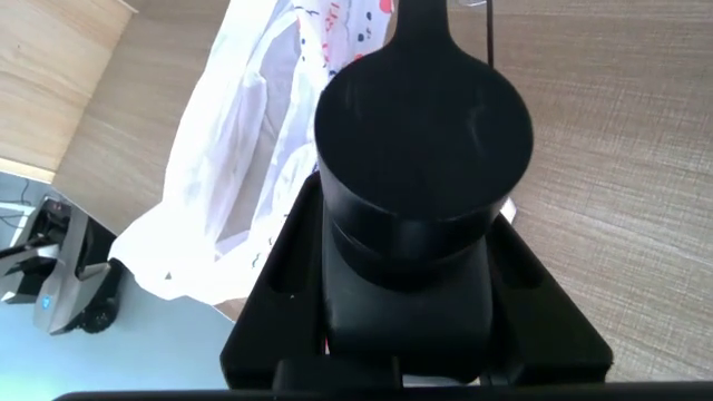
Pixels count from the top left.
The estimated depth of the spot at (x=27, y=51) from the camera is 21.2in.
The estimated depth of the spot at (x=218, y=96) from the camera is 16.3in.
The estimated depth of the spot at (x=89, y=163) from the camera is 22.5in.
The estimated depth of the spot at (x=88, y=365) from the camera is 58.9in.
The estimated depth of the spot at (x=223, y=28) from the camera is 16.5in.
